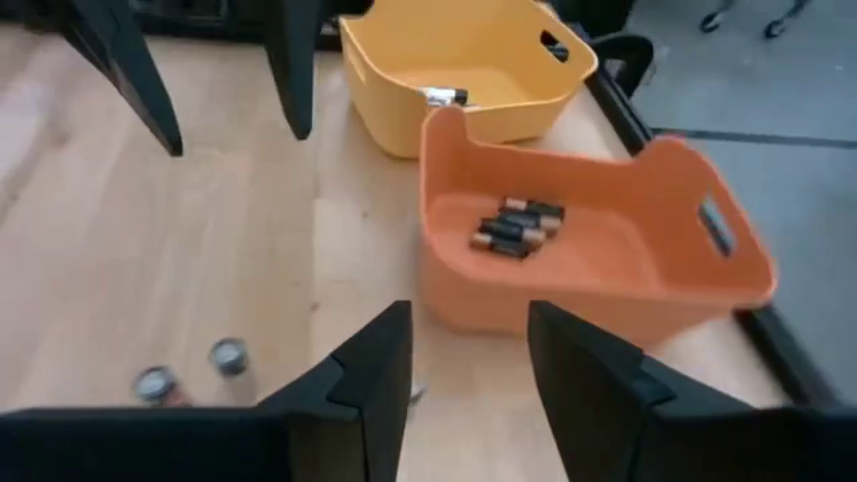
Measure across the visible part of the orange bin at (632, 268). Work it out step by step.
True size ≈ 21.1 cm
Opposite edges: (421, 215), (761, 245)
Size in the image = √((761 - 421)² + (245 - 215)²) = 341 px
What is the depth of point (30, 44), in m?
0.375
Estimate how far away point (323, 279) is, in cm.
27.8
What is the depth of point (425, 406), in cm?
23.8
